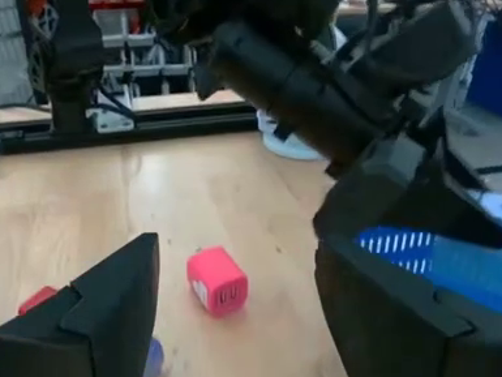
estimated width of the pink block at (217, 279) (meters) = 0.039
